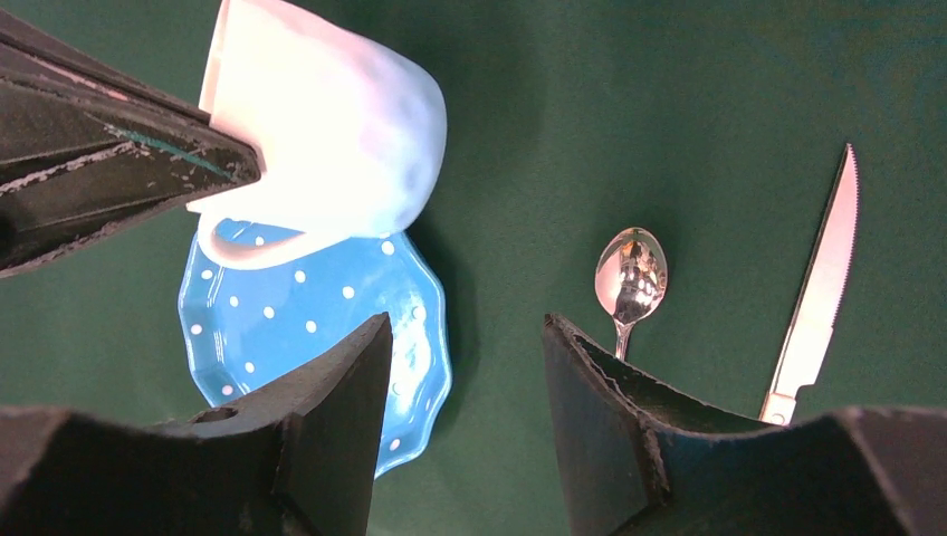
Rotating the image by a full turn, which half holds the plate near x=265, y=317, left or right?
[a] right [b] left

[b]

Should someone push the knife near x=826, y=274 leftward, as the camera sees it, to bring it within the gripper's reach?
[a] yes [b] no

[a]

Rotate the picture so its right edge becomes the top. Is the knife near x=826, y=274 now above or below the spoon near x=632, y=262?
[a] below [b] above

[b]

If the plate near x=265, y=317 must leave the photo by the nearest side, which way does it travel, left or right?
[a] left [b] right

[a]

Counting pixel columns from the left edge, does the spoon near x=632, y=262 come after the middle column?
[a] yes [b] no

[a]

